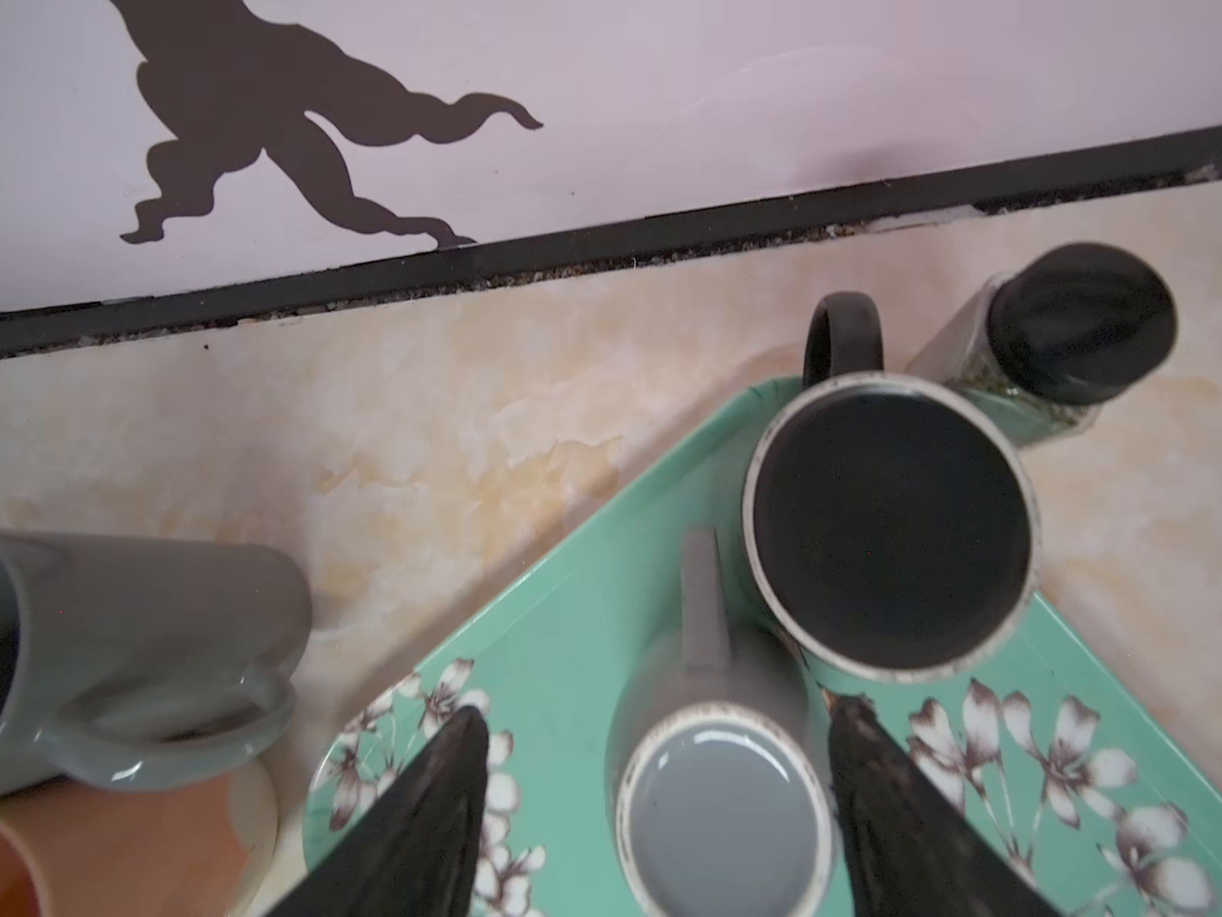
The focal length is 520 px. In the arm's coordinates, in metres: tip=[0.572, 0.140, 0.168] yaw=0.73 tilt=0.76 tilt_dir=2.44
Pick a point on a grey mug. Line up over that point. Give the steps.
Grey mug: at (723, 818)
Where the gripper would land: (673, 684)
Error right in the picture ≈ 0.013 m
Error up in the picture ≈ -0.029 m
Picture right, in the arm's axes = (cos(yaw), sin(yaw)) = (cos(0.73), sin(0.73)) = (0.745, 0.667)
Picture up, in the arm's axes = (-sin(yaw), cos(yaw)) = (-0.667, 0.745)
Move = error right × picture right + error up × picture up = 0.013 × (0.745, 0.667) + (-0.029) × (-0.667, 0.745) = (0.029, -0.013) m
New position = tip + move = (0.572, 0.140) + (0.029, -0.013) = (0.601, 0.127) m
Distance to move = √(0.029² + (-0.013)²) = 0.032 m
Lined up already (within 0.02 m)? 0.032 ≥ 0.02, so no
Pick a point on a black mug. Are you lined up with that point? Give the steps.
Black mug: at (890, 532)
Where the gripper would land: (673, 684)
Error right in the picture ≈ 0.062 m
Error up in the picture ≈ 0.037 m
Picture right, in the arm's axes = (cos(yaw), sin(yaw)) = (cos(0.73), sin(0.73)) = (0.745, 0.667)
Picture up, in the arm's axes = (-sin(yaw), cos(yaw)) = (-0.667, 0.745)
Move = error right × picture right + error up × picture up = 0.062 × (0.745, 0.667) + 0.037 × (-0.667, 0.745) = (0.022, 0.069) m
New position = tip + move = (0.572, 0.140) + (0.022, 0.069) = (0.594, 0.209) m
Distance to move = √(0.022² + 0.069²) = 0.072 m
Lined up (within 0.02 m)? 0.072 ≥ 0.02, so no
